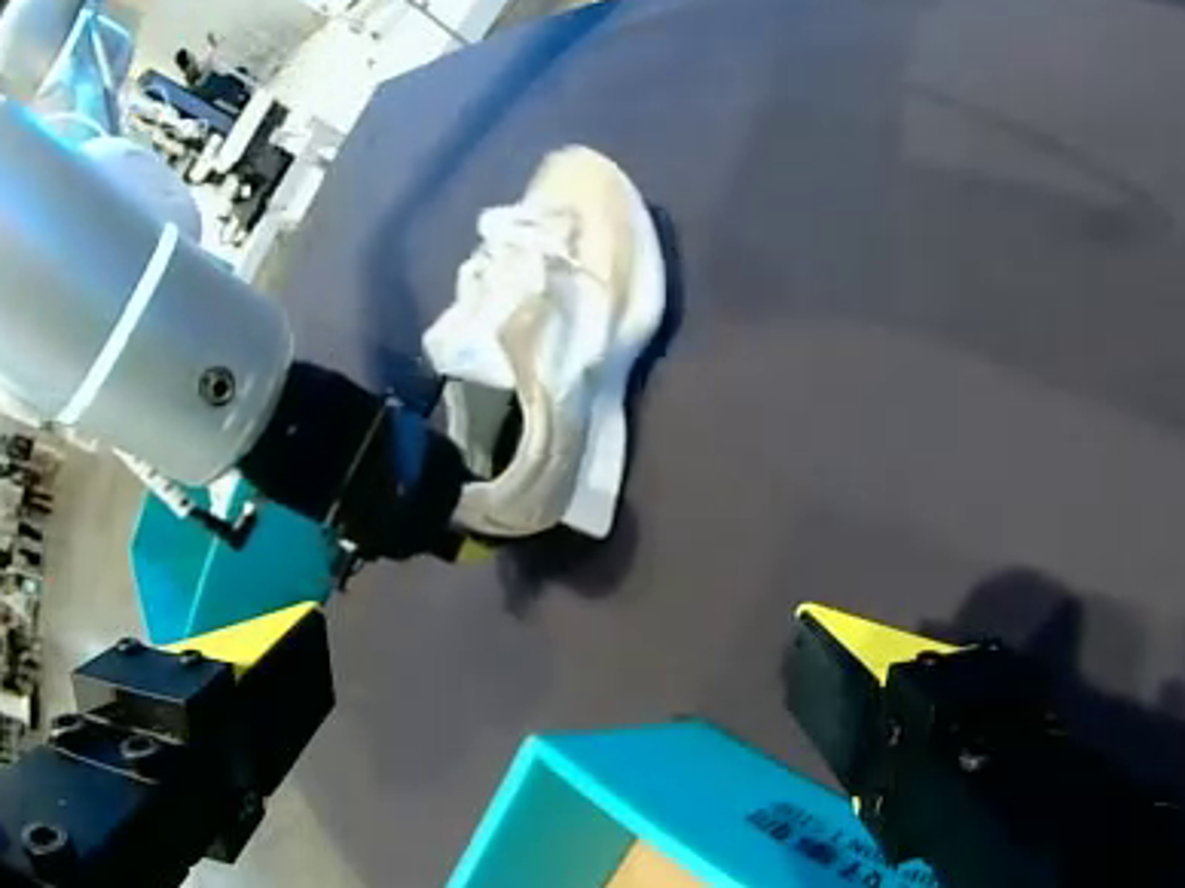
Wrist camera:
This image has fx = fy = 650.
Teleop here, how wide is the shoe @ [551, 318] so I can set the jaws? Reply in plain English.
The shoe @ [551, 318]: about 132mm.

